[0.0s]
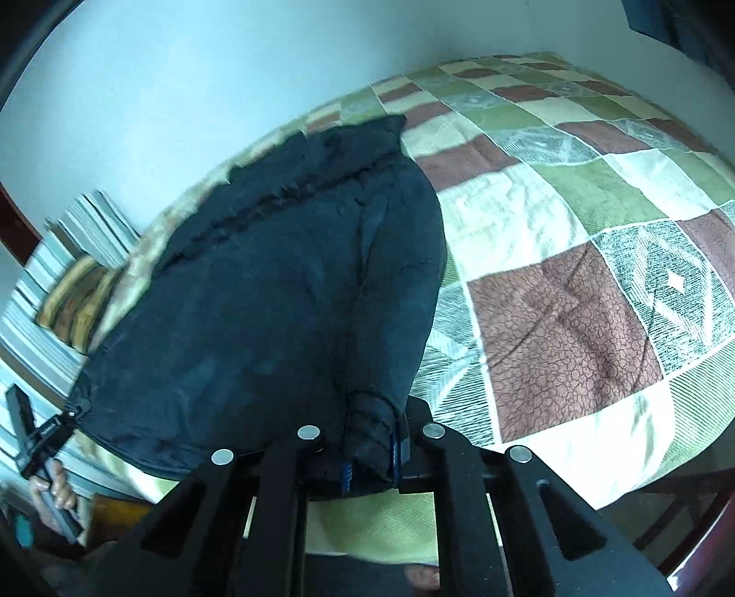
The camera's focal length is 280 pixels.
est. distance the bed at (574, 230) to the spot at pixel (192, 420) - 30.2cm
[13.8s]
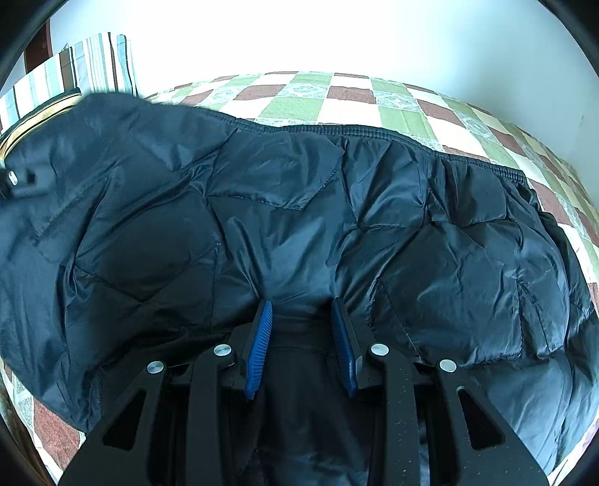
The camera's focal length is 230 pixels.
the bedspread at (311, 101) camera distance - 34.1cm
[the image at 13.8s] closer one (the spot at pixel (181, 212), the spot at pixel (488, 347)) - the spot at pixel (488, 347)
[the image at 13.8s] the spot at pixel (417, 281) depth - 11.8cm
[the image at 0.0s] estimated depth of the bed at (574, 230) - 15.0cm
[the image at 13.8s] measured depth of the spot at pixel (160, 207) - 14.8cm
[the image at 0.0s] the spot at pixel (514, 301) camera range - 14.7cm
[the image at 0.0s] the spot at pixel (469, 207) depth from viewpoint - 20.6cm
